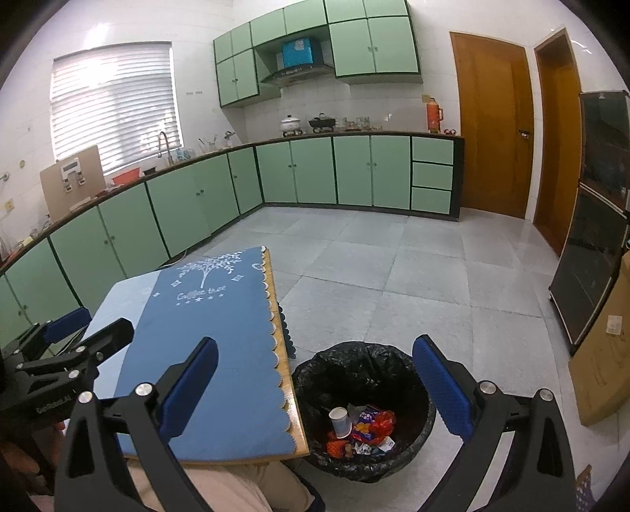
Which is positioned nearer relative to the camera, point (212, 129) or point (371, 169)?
point (371, 169)

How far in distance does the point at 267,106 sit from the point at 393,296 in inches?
112.51

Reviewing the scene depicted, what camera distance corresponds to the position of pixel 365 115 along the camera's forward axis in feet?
7.29

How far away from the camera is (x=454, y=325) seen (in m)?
0.97

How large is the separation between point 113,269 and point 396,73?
278.9cm

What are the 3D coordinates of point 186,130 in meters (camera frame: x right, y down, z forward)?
(-1.436, -1.547, 2.090)

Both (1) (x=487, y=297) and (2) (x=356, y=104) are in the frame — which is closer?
(1) (x=487, y=297)

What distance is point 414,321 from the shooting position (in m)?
1.04

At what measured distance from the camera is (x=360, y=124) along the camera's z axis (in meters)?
1.94

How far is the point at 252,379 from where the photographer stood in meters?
0.33

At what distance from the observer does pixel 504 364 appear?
72.7 centimetres

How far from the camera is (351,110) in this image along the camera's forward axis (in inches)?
88.46

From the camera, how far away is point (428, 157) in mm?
1745

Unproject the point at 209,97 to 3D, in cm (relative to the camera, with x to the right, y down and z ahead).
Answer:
(-129.6, -209.2, 219.8)

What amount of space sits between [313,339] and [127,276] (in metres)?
1.48

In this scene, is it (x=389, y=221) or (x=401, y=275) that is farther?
(x=389, y=221)

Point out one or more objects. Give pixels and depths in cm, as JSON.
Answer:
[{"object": "white paper cup", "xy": [339, 422], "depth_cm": 55.8}, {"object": "black-bagged trash bin", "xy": [364, 370], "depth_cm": 58.1}, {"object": "table", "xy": [293, 410], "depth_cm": 28.7}]

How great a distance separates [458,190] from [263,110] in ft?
8.40
